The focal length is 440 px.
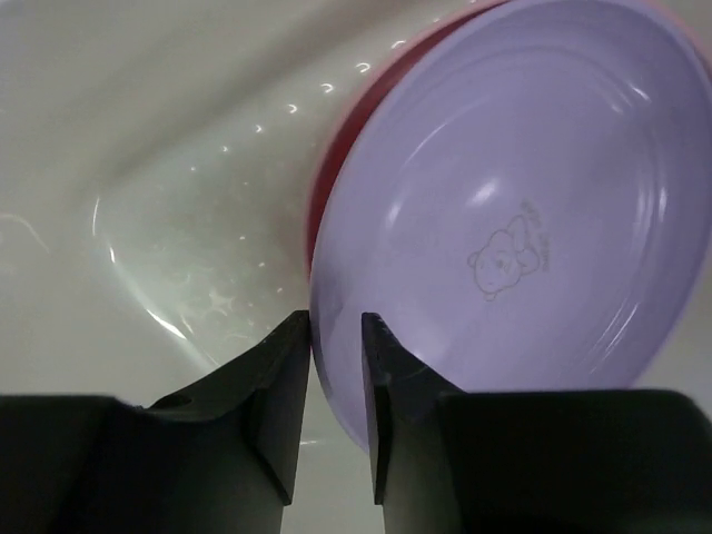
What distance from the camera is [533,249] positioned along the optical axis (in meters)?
0.20

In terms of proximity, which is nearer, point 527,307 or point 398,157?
point 398,157

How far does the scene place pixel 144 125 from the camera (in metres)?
0.18

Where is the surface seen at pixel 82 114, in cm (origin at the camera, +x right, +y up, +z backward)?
(-11.6, 6.7, -18.0)

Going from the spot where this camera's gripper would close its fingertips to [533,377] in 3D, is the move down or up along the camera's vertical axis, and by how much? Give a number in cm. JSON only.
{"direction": "down", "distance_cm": 3.6}

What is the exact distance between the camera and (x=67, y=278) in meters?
0.21

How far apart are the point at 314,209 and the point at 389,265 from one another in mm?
57

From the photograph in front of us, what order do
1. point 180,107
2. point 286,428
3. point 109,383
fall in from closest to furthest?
point 286,428 < point 180,107 < point 109,383

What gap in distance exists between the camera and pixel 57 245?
0.675 feet

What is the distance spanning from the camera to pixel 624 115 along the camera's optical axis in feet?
0.60

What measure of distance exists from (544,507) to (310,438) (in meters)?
0.27

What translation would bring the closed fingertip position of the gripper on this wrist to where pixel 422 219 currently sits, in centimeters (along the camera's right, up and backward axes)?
(3.1, 3.8, -2.5)

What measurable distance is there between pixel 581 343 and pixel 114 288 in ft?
0.78

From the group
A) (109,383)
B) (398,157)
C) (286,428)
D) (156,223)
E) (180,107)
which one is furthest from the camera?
(109,383)

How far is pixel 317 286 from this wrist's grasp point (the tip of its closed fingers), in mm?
15

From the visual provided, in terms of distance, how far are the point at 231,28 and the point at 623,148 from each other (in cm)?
17.4

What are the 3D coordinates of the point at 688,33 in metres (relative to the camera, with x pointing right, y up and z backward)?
(0.144, 0.105, -0.189)

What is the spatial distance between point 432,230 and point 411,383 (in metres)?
0.10

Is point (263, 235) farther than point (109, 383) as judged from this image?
No

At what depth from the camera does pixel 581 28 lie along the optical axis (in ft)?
0.51

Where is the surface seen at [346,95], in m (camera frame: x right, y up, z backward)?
(-0.005, 0.077, -0.186)

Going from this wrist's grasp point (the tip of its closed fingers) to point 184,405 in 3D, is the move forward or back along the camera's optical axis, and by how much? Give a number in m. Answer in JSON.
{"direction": "back", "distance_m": 0.079}

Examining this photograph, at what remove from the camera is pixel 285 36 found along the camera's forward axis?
17.5cm

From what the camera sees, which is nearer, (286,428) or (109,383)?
(286,428)

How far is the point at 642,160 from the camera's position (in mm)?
194

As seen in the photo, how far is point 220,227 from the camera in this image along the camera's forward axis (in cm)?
21.0

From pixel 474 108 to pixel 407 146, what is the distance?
30 mm
